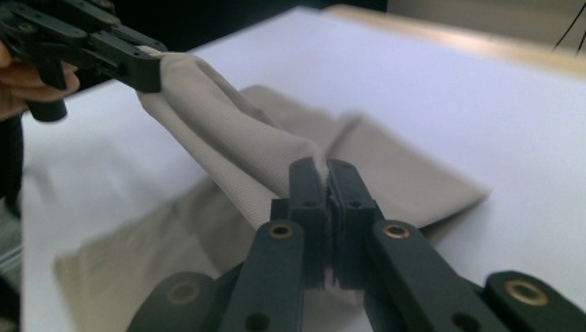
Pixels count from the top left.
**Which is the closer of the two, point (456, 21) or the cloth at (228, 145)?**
the cloth at (228, 145)

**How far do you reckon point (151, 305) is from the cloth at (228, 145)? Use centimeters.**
roughly 9.5 centimetres

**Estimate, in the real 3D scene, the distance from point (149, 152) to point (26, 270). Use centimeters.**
roughly 13.8 centimetres

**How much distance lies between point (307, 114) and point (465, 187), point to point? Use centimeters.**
roughly 15.7 centimetres

